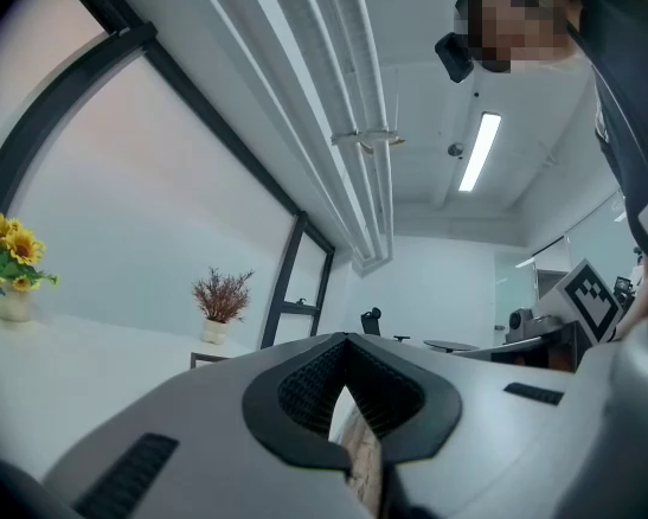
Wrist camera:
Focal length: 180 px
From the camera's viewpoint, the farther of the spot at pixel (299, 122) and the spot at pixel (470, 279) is the spot at pixel (470, 279).
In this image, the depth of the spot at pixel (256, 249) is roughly 132cm.
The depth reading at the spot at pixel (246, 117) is 78cm.
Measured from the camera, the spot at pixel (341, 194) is 168cm away.
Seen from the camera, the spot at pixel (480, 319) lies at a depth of 225cm.
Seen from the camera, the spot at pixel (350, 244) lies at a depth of 231cm.
